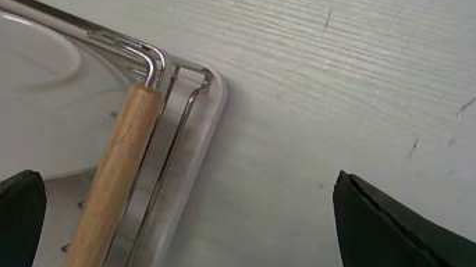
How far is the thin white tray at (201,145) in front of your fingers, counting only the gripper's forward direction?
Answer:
13.9 centimetres
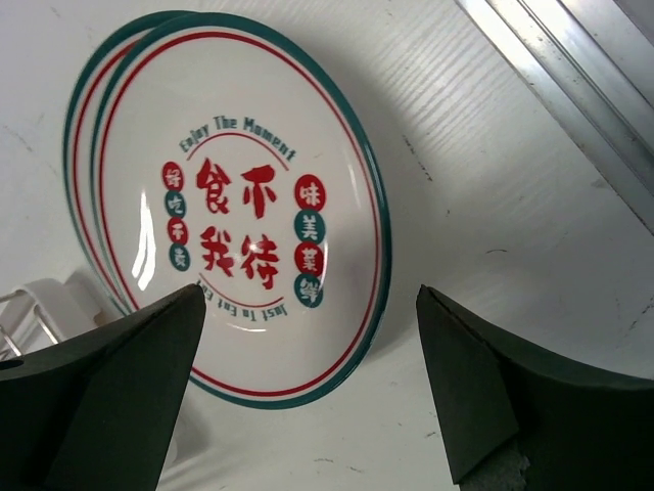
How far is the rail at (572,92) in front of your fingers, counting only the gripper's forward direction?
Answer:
6.9 centimetres
